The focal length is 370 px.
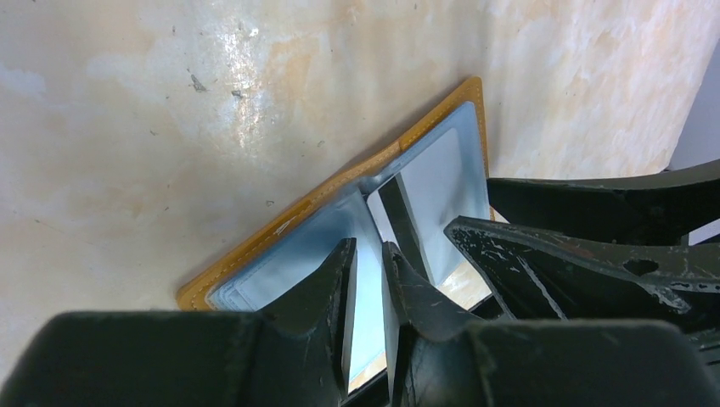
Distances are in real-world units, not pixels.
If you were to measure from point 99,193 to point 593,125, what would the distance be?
1.061ft

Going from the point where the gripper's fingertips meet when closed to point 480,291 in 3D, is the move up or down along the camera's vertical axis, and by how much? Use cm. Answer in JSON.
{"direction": "down", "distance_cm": 4.5}

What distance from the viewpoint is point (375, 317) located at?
185 millimetres

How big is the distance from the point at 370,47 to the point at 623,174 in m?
0.372

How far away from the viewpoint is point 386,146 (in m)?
0.157

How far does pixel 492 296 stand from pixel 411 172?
173 millimetres

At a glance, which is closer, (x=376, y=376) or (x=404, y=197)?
(x=404, y=197)

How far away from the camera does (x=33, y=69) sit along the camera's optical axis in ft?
0.267

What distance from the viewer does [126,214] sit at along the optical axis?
4.09 inches

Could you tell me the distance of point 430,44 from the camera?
152 millimetres

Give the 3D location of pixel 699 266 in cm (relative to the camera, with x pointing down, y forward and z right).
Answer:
(2.0, 11.3, 10.3)

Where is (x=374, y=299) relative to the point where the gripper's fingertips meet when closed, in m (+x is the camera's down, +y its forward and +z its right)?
(0.028, 0.029, 0.004)

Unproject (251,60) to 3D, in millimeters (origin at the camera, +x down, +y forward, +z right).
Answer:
(-43, 110, -34)

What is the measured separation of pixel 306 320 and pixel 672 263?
0.122 m

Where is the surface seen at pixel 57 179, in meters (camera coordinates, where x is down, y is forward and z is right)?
(-0.006, 0.091, -0.078)

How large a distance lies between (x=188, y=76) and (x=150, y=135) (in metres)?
0.019

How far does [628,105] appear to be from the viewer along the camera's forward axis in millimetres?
322

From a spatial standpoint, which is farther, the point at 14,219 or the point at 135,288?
the point at 135,288

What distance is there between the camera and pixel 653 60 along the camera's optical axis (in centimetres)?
32.0

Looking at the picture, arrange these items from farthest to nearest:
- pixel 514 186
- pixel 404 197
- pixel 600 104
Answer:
1. pixel 600 104
2. pixel 514 186
3. pixel 404 197

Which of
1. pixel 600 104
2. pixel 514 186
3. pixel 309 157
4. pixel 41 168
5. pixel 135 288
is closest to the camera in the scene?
pixel 41 168

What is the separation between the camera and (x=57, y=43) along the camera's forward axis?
0.082 meters

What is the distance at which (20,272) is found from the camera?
0.093m

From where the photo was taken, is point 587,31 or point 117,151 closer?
point 117,151

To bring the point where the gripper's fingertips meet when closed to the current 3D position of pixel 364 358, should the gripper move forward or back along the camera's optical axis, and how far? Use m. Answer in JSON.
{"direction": "forward", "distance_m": 0.043}

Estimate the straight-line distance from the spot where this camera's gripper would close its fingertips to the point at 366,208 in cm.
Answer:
1.8

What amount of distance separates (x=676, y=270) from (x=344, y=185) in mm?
116
